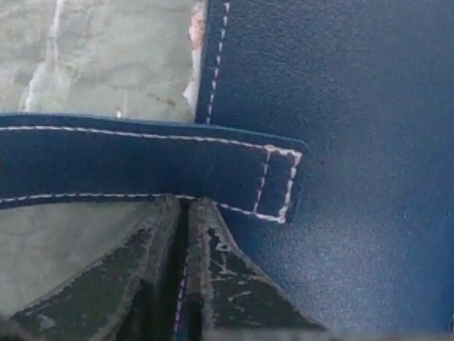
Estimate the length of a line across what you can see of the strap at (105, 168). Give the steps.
Actual size ~ 1.9 cm
Edges: (105, 200), (107, 118)
Apparent size = sqrt((107 - 105)**2 + (200 - 118)**2) = 82 px
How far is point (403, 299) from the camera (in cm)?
15.4
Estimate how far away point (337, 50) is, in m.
0.141
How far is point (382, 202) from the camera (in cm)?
14.9
